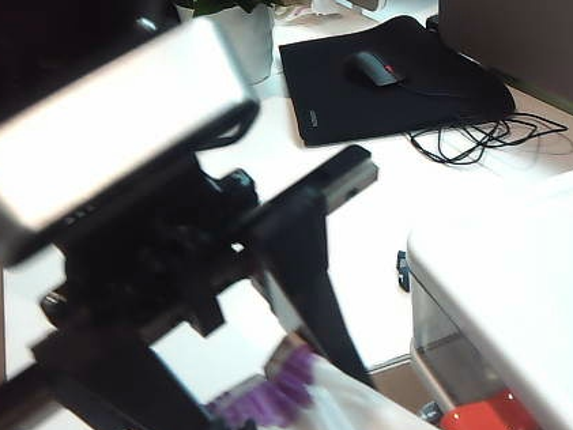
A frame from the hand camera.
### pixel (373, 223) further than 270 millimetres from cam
Yes.

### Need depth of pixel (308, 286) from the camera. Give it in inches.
Roughly 7.8 inches.

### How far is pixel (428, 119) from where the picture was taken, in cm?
Roughly 79.9 centimetres.

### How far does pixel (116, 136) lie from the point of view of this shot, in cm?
Roughly 14.3 centimetres.

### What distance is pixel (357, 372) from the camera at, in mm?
Roughly 203 millimetres.

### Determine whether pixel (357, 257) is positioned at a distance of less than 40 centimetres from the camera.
No.

